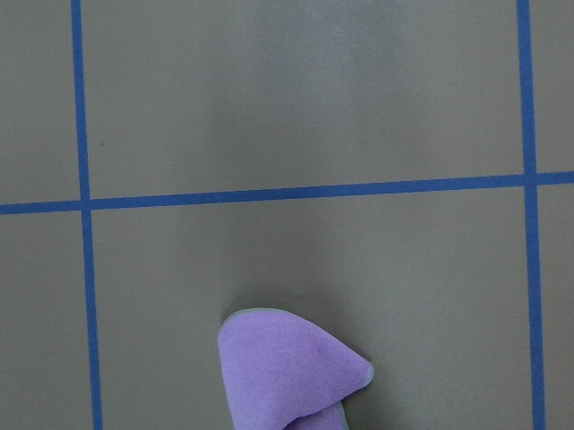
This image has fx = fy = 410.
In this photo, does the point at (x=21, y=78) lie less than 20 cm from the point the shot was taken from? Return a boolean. False
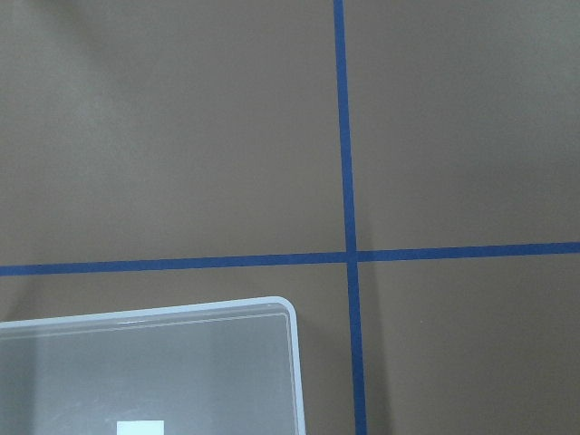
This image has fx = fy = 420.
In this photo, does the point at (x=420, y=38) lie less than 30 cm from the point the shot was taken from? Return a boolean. False
